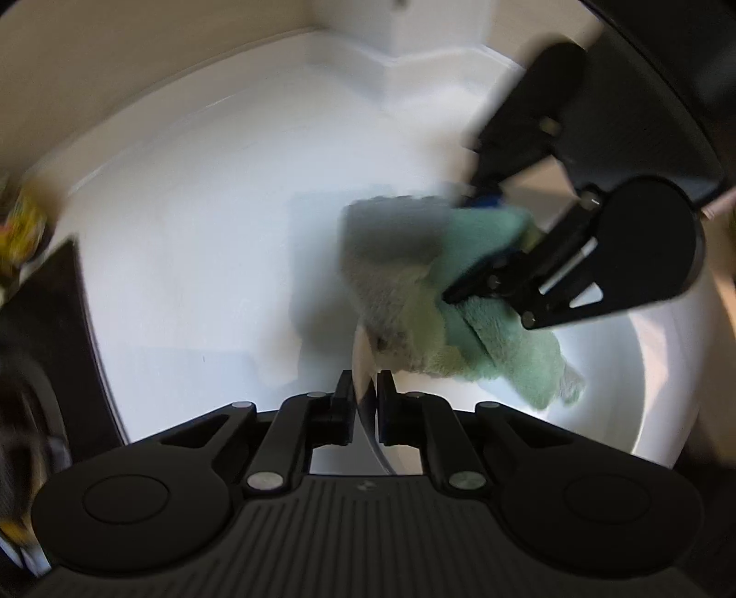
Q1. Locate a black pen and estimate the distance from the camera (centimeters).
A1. This photo doesn't show any black pen.

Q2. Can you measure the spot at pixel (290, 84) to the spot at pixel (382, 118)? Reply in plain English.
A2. A straight line from the spot at pixel (290, 84) to the spot at pixel (382, 118) would be 14 cm long.

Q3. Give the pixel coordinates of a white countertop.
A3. (207, 253)

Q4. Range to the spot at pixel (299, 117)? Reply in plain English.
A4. The spot at pixel (299, 117) is at a depth of 34 cm.

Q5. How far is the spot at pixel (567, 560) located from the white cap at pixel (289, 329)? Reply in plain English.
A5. There isn't a white cap in this view.

